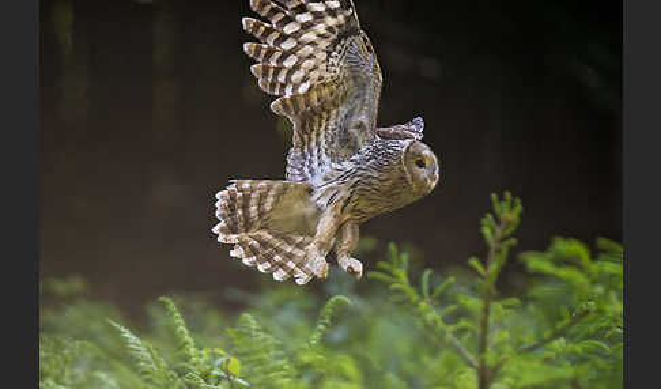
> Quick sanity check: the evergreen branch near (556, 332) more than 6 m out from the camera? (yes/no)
No.
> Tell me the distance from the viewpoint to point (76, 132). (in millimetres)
2828 mm.
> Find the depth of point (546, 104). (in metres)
3.20 m.
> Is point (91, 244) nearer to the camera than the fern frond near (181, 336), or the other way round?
The fern frond near (181, 336).
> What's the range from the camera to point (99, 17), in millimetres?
2395 mm.
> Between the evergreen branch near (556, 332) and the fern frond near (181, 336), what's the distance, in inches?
39 in.
